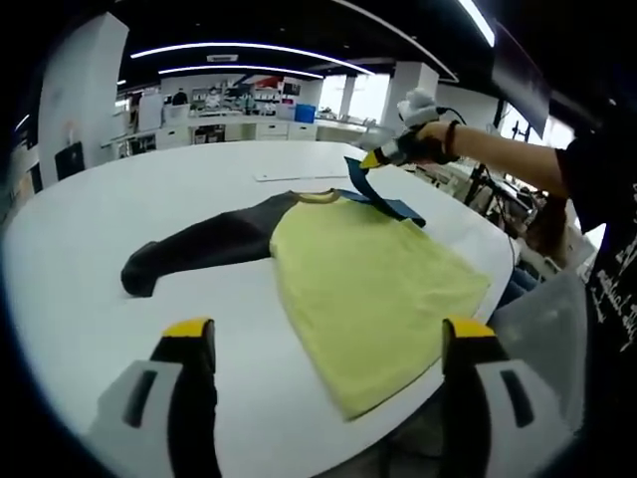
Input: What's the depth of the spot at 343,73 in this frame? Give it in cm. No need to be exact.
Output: Close to 495 cm.
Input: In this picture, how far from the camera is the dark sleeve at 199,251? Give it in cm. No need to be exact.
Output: The depth is 26 cm.
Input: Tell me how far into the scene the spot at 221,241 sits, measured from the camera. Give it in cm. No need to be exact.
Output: Looks like 28 cm.
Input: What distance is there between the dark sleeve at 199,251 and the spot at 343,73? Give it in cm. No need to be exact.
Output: That's roughly 684 cm.
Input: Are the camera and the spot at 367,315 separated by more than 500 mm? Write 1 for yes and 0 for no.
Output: 0
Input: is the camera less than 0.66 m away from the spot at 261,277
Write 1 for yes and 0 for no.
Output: 1
